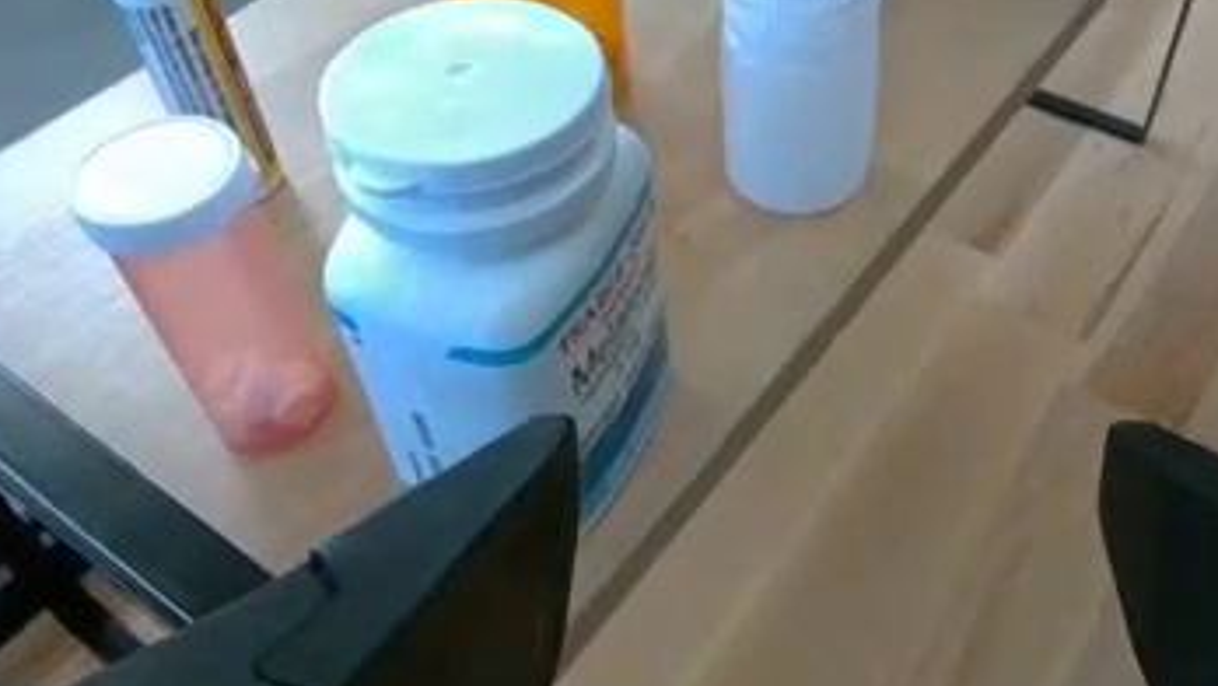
Input: how wide would u say the pink bottle at (166,187) is
Reply in plain English.
Output: In reality, the pink bottle at (166,187) is 0.023 meters wide.
Input: What is the depth value of the pink bottle at (166,187)? Reply in plain English.
Output: The camera is separated from the pink bottle at (166,187) by 0.173 meters.
